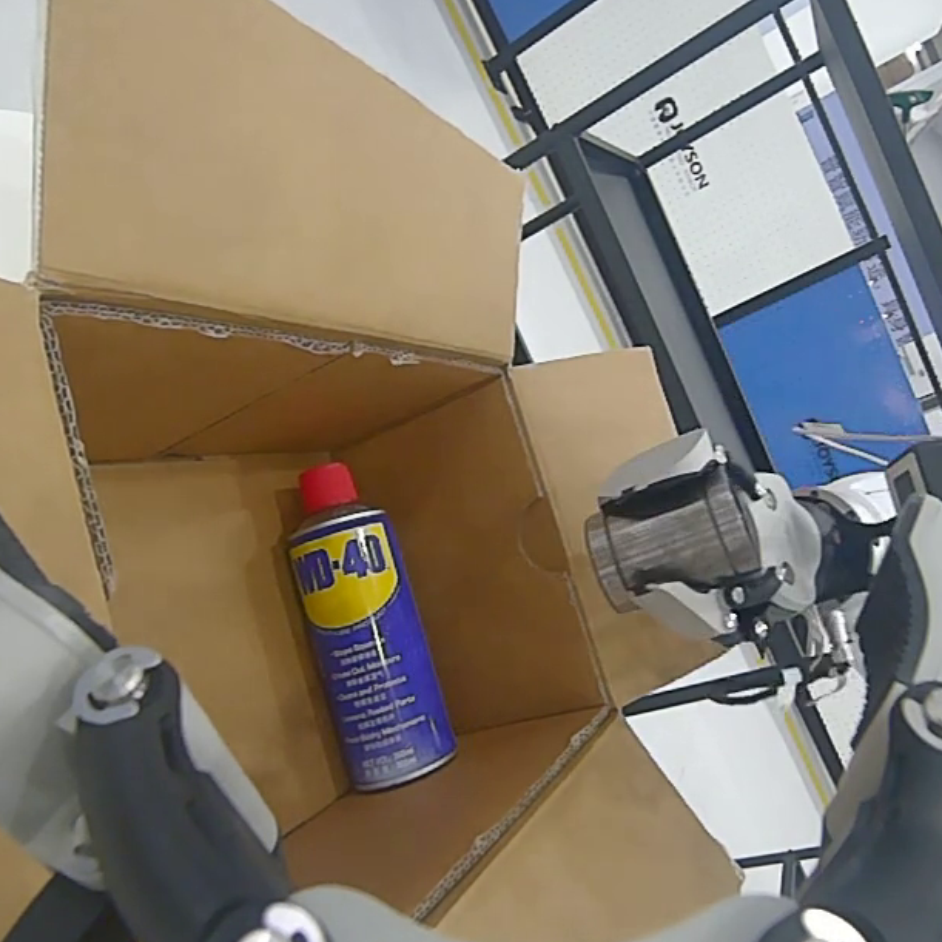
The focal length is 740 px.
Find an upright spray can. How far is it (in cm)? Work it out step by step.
Pixel: (367, 648)
Edge pixels: (310, 640), (418, 609)
Size in the image = √((418 − 310)² + (640 − 609)²) = 112 px
Physical size ≈ 6.6 cm
Depth = focal length × physical size / size in the image = 740 × 6.6 / 112 = 43.6 cm
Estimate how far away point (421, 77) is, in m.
2.492
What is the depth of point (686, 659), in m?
0.504
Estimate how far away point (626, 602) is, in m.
0.345
